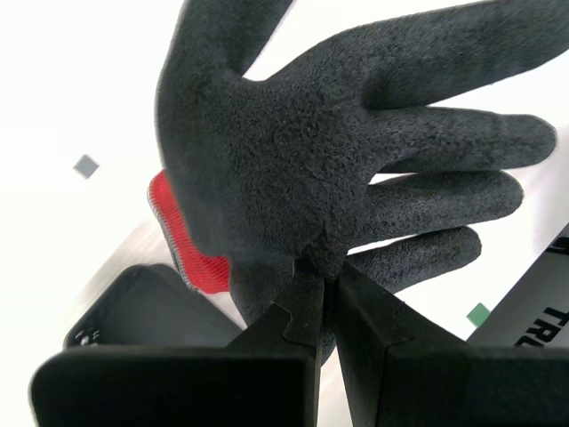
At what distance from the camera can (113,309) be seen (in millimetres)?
392

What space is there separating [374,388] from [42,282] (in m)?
0.448

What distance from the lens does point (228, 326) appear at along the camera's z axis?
1.259ft

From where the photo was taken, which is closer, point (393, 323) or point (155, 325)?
point (393, 323)

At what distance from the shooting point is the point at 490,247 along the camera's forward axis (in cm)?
38.4

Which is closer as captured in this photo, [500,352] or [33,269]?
[500,352]

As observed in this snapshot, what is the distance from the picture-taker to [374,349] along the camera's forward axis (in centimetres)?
6.2

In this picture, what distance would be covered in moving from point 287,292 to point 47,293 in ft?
1.400

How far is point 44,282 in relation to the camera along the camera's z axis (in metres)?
0.396

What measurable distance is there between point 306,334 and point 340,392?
397 mm

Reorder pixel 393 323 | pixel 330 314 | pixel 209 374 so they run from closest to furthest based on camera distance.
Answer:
pixel 209 374, pixel 393 323, pixel 330 314

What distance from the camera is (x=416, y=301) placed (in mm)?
385

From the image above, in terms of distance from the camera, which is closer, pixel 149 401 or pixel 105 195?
pixel 149 401

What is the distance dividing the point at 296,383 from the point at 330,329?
0.213ft

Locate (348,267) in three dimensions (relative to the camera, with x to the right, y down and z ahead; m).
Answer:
(0.017, 0.014, 0.095)

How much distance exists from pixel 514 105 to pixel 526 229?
13.9 centimetres

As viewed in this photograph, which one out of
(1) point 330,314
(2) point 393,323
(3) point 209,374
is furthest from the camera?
(1) point 330,314

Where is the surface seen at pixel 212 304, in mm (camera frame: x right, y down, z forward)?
(-82, 100, 385)

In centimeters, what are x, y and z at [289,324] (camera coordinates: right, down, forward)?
(0.1, 2.0, 6.4)

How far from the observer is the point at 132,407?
0.117 feet

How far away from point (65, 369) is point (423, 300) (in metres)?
0.400

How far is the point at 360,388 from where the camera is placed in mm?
71

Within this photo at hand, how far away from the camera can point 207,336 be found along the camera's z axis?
38.5 cm
